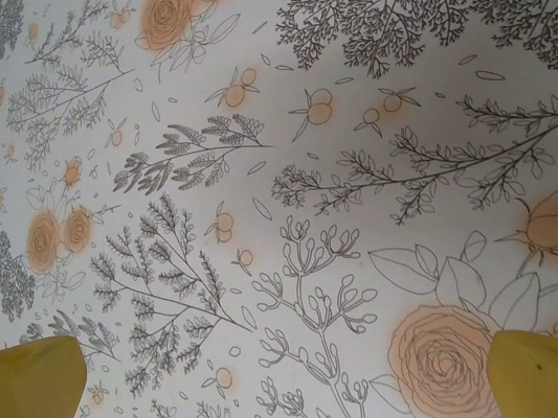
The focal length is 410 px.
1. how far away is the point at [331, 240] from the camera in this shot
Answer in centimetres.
16.0 cm
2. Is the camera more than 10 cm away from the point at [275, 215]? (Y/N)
Y
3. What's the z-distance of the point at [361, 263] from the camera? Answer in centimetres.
15.3 cm
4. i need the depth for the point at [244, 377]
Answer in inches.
7.0 in
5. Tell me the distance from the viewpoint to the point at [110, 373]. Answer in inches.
8.9 in
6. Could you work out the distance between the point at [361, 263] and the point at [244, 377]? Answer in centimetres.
7.4 cm
